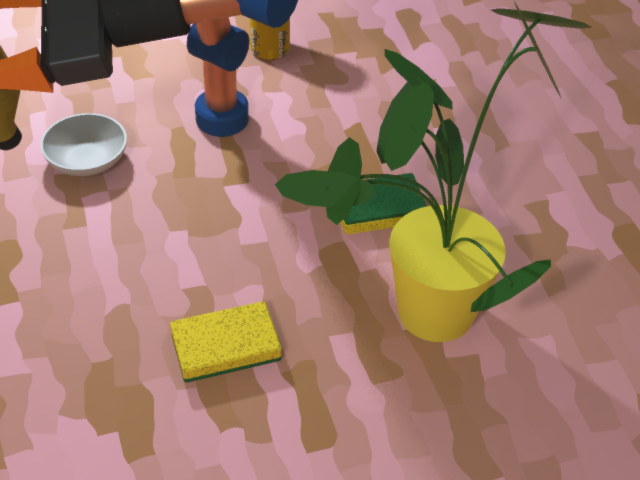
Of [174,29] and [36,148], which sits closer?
[174,29]

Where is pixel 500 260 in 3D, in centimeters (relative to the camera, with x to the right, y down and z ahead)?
(20.0, 2.3, 114.4)

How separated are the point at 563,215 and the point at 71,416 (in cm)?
67.6

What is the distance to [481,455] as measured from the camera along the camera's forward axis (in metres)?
1.108

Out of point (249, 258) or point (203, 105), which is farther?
point (203, 105)

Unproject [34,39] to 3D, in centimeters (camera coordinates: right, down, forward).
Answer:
(-44.1, -30.9, 159.0)

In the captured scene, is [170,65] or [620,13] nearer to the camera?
[170,65]

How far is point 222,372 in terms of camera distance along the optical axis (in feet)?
3.829

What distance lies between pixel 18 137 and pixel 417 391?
518 millimetres

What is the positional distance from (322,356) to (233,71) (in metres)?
0.432

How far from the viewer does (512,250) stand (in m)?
1.314

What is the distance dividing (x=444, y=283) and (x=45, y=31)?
486 millimetres

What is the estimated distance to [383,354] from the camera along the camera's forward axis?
119.6cm

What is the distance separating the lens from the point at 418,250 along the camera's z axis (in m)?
1.150

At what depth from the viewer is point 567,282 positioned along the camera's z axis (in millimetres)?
1280

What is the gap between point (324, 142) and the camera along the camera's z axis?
1445 millimetres

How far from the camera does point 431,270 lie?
1.131 metres
